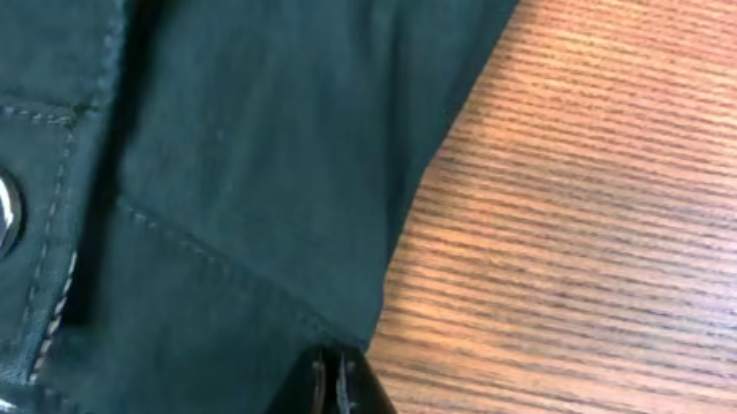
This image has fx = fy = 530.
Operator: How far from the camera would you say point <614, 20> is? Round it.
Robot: Roughly 12 centimetres from the viewpoint.
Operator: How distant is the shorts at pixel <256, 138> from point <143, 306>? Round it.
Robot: approx 4 centimetres
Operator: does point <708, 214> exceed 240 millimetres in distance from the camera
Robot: nope
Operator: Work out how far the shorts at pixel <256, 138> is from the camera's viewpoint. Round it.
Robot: Around 11 centimetres.
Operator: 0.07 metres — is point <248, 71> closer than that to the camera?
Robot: nope
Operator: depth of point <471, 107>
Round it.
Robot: That's 12 centimetres.
